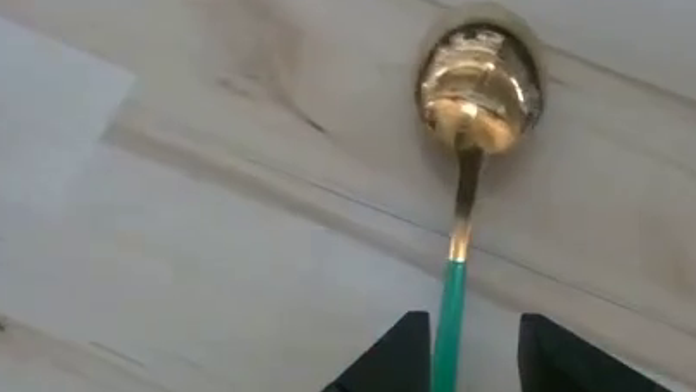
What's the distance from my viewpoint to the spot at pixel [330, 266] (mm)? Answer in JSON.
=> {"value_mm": 142}
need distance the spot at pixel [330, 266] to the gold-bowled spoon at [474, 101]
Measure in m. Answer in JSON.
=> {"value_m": 0.055}
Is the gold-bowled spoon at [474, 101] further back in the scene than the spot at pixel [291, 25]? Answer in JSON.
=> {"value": false}
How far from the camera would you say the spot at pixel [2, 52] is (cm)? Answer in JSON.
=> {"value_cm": 18.3}
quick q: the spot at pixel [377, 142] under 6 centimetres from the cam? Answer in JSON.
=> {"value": false}
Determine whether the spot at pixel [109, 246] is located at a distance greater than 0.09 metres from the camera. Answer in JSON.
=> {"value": true}
